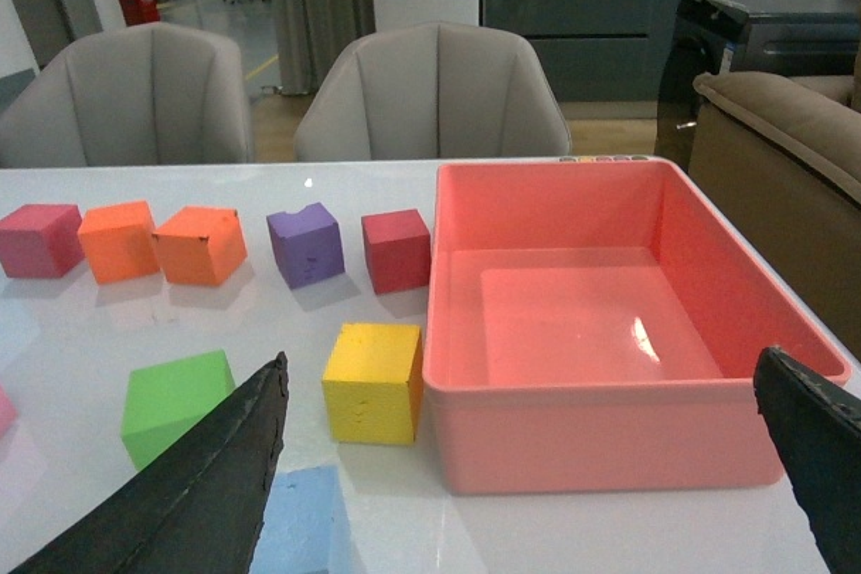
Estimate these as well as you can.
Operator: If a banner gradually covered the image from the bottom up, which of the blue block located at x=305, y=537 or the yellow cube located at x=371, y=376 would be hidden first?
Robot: The blue block
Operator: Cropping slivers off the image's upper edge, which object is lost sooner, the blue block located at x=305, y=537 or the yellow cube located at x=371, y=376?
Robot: The yellow cube
